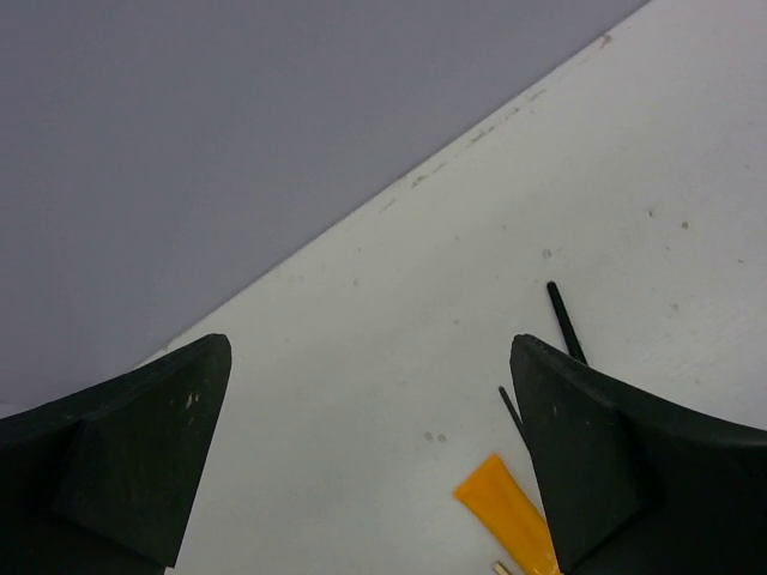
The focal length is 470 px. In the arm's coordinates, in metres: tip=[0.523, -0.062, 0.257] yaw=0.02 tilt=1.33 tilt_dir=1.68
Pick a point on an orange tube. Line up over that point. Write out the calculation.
Orange tube: pixel (491, 494)
Spot straight below the gripper: (490, 441)
Gap right in the picture ~ -0.001 m
Gap up in the picture ~ -0.038 m
Picture right, in the arm's axes = (cos(yaw), sin(yaw)) = (cos(0.02), sin(0.02)) = (1.000, 0.020)
Picture up, in the arm's axes = (-sin(yaw), cos(yaw)) = (-0.020, 1.000)
Move = gap right * picture right + gap up * picture up = -0.001 * (1.000, 0.020) + (-0.038) * (-0.020, 1.000) = (0.000, -0.038) m
Target = tip + move = (0.523, -0.062) + (0.000, -0.038) = (0.523, -0.100) m
Length of the move = sqrt(0.000**2 + (-0.038)**2) = 0.038 m
Already lined up (within 0.02 m)? 0.038 >= 0.02, so no
